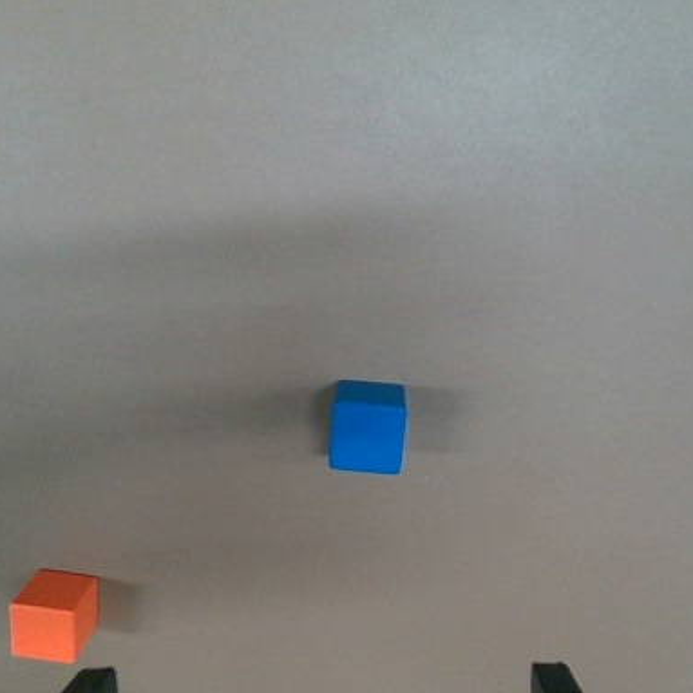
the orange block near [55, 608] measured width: 0.065 metres
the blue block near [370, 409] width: 0.049 metres
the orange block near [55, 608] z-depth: 0.530 metres
